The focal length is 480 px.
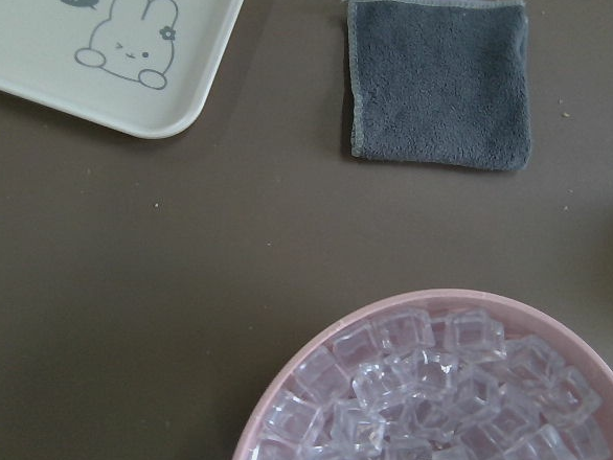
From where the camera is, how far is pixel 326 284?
1.028 feet

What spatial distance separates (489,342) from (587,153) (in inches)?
7.31

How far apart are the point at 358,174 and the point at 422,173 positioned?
45mm

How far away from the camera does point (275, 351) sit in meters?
0.304

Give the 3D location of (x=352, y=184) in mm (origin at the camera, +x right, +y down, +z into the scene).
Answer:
(31, -31, 324)

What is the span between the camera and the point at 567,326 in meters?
0.330

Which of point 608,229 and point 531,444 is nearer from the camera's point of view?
point 531,444

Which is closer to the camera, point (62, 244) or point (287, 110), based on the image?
point (62, 244)

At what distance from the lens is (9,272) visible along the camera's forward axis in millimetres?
291

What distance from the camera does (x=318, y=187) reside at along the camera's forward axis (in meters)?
0.321

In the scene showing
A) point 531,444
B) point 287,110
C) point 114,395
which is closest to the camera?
point 531,444

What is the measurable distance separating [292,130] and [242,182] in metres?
0.049

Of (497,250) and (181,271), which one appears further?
(497,250)

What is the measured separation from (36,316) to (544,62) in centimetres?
38.4

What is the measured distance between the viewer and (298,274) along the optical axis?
0.312 meters

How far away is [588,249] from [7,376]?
1.261ft

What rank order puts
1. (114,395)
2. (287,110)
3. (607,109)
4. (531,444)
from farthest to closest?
1. (607,109)
2. (287,110)
3. (114,395)
4. (531,444)

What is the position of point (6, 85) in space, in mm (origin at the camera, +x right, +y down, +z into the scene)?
(-184, -89, 296)

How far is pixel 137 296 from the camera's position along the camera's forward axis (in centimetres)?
29.9

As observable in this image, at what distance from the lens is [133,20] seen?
31.8cm

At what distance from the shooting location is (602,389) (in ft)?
0.807

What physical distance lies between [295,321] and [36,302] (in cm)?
15.7

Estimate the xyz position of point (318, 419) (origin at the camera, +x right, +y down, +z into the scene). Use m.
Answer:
(0.006, 0.095, 0.243)
